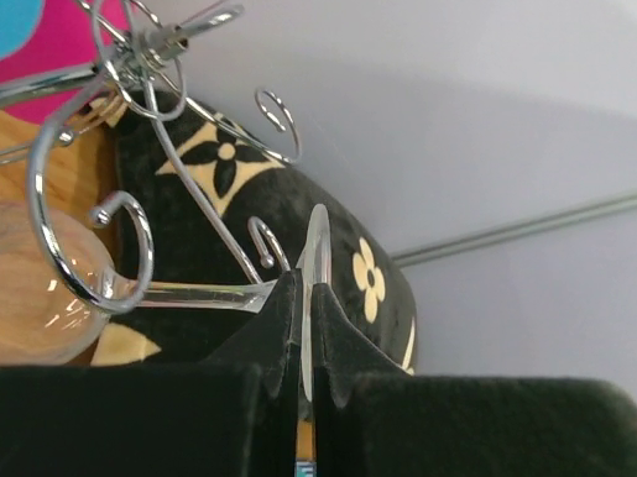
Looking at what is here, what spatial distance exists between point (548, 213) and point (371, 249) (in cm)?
47.7

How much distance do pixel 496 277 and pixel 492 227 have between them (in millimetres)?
104

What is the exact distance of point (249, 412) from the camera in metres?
0.036

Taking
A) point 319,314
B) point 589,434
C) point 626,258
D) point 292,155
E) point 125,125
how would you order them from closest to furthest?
point 589,434, point 319,314, point 125,125, point 292,155, point 626,258

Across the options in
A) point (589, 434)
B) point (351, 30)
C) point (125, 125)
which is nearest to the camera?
point (589, 434)

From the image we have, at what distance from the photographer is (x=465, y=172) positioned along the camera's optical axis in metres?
0.831

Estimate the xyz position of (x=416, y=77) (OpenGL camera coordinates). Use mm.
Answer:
(126, 208, -617)

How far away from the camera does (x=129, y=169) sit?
55.5 centimetres

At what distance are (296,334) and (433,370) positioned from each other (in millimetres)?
961

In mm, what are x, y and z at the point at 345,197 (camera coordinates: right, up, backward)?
(49, 75, -872)

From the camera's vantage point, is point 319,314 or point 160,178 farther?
point 160,178

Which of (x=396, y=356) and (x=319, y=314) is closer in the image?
(x=319, y=314)

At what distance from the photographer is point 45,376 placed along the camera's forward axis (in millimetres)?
34

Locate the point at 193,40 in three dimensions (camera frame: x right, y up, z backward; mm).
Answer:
(-142, 225, -536)

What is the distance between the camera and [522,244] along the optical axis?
1.014 m

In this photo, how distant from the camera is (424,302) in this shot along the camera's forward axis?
105.5 centimetres

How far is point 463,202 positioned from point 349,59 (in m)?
0.440

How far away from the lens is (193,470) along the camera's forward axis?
0.100ft

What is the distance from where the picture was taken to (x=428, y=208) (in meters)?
0.931

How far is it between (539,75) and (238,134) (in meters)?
0.403

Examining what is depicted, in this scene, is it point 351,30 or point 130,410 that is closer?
point 130,410

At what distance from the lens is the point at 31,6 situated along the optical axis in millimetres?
126

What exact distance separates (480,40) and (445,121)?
0.149 meters
